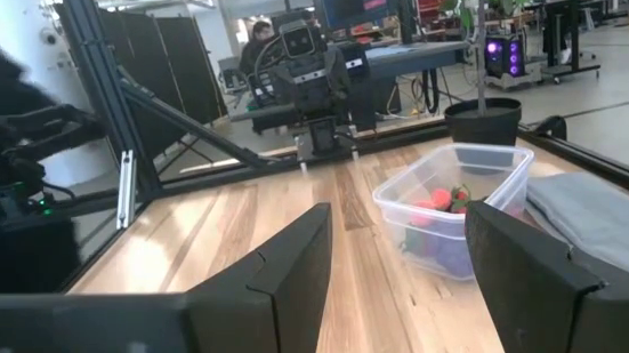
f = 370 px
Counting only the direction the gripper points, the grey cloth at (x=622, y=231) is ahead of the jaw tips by 9 in.
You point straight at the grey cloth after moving 10 in right and 6 in down.
